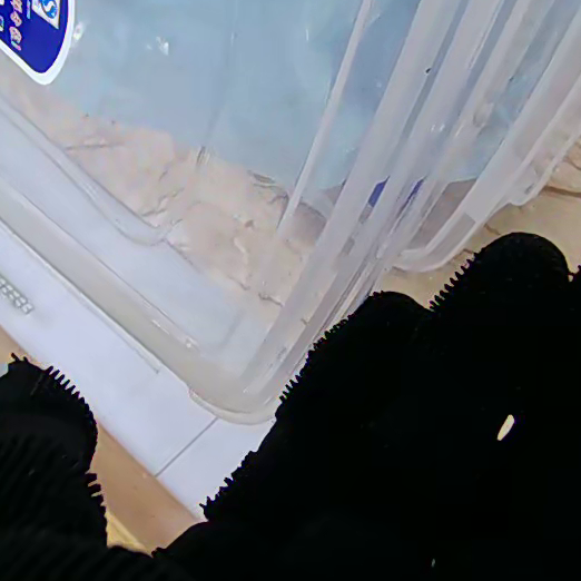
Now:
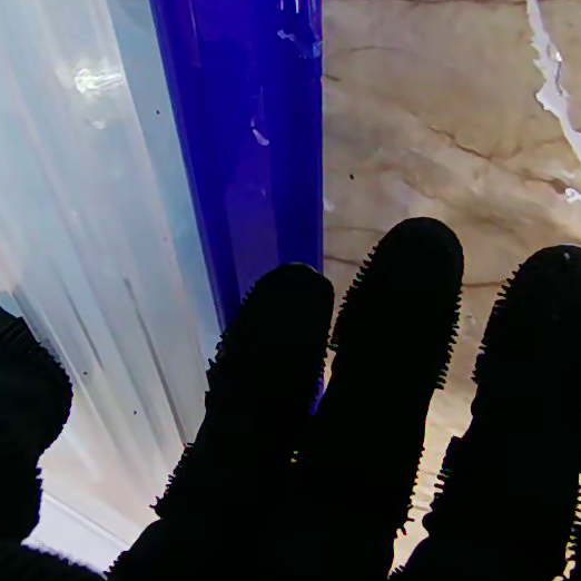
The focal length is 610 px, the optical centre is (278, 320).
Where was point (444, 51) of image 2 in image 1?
out of view
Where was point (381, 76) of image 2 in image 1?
out of view
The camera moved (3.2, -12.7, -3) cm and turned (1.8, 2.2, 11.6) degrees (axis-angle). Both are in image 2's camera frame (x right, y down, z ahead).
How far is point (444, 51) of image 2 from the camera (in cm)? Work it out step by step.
Match in image 1: out of view, so can't triangulate
Estimated depth ≈ 11.1 cm
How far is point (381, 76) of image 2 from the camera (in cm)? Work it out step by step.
Match in image 1: out of view, so can't triangulate
Estimated depth ≈ 12.0 cm
